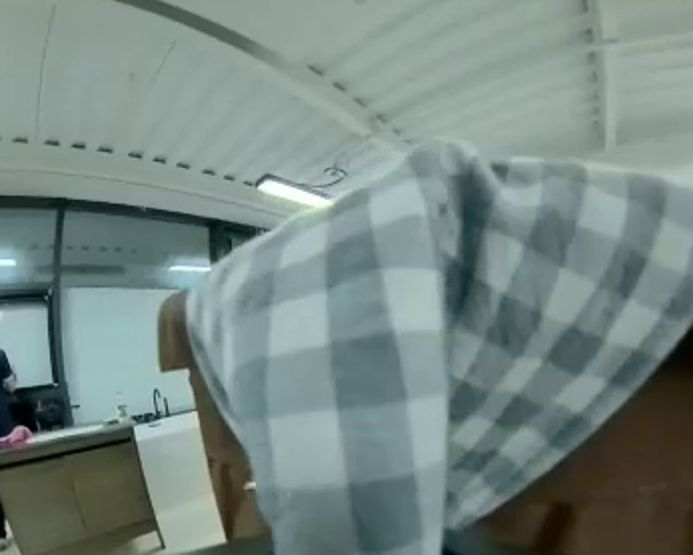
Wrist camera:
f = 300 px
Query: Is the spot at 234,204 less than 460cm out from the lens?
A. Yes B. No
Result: A.
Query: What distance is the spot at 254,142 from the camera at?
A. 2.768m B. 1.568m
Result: A.
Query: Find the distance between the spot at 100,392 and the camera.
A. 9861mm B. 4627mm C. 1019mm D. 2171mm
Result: D.
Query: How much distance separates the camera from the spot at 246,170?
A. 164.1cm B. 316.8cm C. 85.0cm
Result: B.
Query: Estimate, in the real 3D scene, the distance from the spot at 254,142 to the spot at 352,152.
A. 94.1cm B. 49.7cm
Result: A.
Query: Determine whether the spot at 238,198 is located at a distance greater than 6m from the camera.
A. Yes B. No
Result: B.
